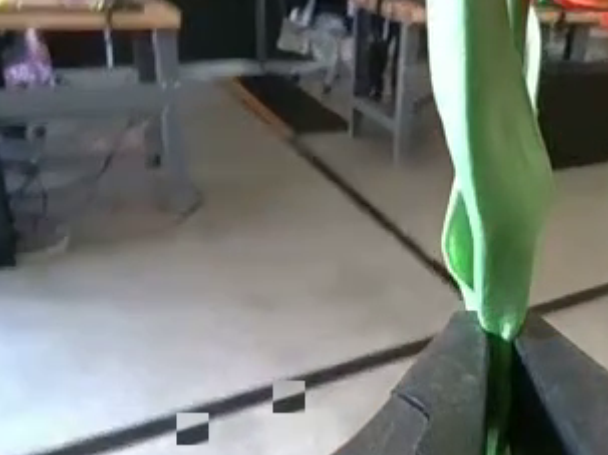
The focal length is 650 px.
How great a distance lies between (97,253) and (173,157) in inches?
23.69

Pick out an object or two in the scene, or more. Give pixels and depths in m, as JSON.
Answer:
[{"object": "green leaf", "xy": [482, 149], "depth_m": 0.088}]

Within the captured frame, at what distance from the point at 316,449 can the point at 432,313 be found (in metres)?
0.739

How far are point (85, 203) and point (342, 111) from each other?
190.9cm

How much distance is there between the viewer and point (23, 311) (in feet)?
7.709

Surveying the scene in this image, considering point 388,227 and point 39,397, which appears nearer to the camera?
point 39,397

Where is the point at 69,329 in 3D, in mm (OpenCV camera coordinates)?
(-726, 326, 2247)

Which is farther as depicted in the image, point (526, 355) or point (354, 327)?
point (354, 327)

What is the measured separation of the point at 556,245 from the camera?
2740 millimetres

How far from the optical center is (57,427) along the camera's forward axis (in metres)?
1.851

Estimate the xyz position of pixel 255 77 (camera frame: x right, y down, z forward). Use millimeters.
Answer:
(-342, -1150, 5149)

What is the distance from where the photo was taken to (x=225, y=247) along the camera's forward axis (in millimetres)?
2742

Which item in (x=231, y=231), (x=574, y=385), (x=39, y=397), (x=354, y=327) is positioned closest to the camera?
(x=574, y=385)

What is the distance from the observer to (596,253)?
2660 mm

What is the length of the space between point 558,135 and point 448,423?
3.719m

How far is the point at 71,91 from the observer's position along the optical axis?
276.7 centimetres

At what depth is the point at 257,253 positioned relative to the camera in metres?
2.685

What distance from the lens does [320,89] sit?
4.909 m
